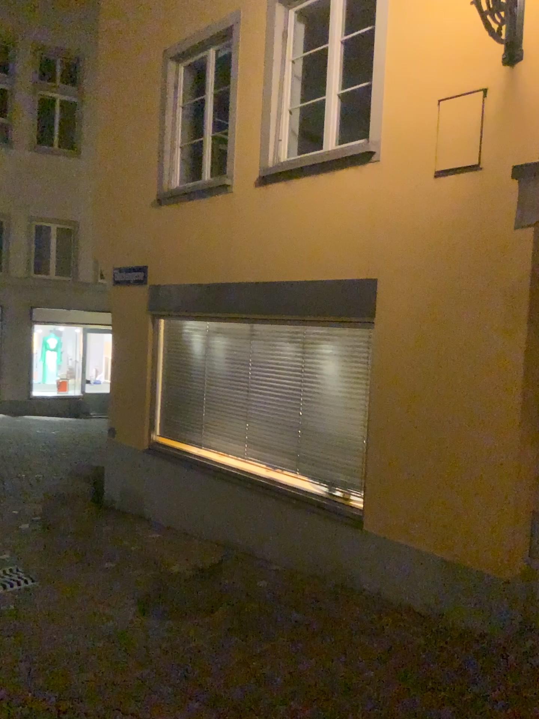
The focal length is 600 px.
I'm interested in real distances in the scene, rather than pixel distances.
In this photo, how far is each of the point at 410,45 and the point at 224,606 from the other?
410cm

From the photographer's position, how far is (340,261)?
4.62 m

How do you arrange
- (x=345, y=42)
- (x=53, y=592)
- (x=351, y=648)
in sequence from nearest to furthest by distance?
(x=351, y=648) → (x=53, y=592) → (x=345, y=42)

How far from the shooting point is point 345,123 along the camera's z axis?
466cm

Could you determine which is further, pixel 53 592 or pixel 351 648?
pixel 53 592

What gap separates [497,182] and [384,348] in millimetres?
1319

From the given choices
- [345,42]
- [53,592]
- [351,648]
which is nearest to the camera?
[351,648]

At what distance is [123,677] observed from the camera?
327 centimetres

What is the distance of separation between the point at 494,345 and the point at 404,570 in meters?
1.68

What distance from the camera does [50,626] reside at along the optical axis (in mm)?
3838

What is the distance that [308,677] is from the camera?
3234mm

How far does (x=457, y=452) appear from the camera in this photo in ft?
12.7

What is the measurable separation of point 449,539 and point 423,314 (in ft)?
4.88

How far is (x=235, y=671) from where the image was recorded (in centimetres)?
331

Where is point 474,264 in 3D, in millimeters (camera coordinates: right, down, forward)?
(1299, -552, 3770)

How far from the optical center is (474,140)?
378 cm

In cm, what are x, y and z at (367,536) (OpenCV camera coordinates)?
(73, 135, 437)

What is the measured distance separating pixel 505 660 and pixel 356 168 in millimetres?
3400

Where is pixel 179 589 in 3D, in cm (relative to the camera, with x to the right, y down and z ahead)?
(-63, 170, 427)

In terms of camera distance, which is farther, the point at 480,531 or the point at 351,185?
the point at 351,185

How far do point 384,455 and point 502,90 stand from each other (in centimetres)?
249

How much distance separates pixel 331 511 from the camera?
4727 millimetres
